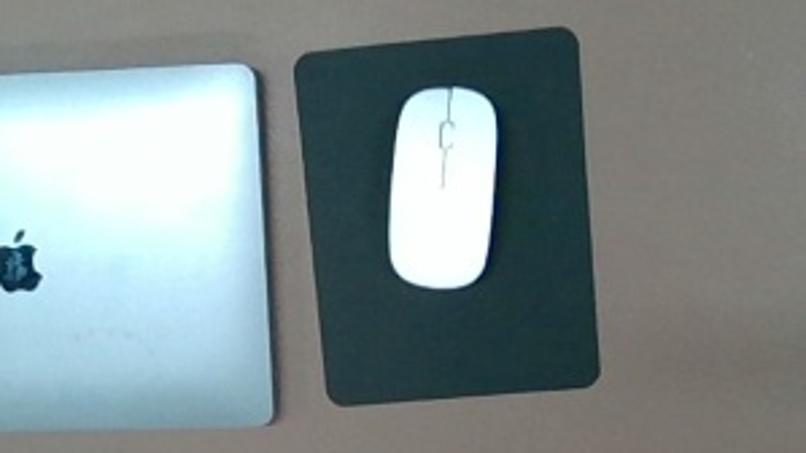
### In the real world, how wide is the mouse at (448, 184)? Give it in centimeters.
5.9 centimeters

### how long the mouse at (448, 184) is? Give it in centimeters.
11.4 centimeters

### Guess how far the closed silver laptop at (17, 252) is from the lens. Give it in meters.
0.625 meters

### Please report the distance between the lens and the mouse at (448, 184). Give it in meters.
0.590 meters

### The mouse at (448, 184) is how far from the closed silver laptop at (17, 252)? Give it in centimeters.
26.3 centimeters

